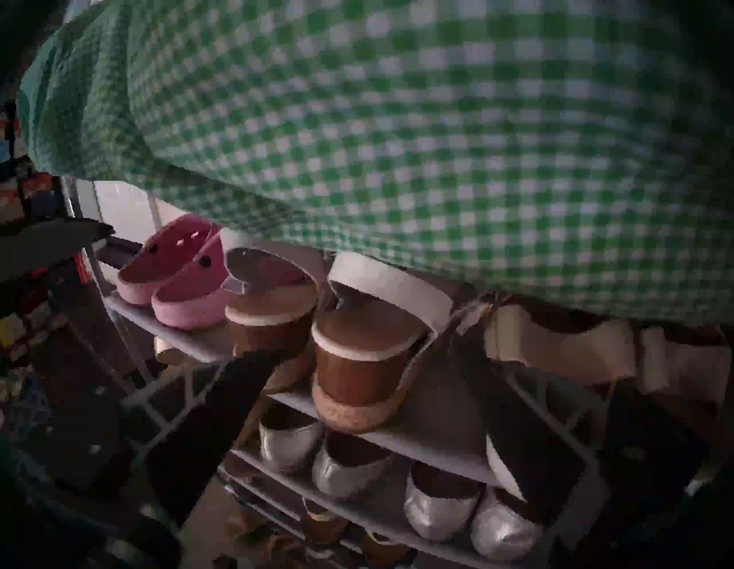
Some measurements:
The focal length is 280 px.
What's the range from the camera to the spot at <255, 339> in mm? 174mm
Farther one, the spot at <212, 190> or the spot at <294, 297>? the spot at <294, 297>
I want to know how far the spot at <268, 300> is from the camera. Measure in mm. 196mm
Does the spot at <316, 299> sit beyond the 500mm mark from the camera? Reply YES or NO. NO
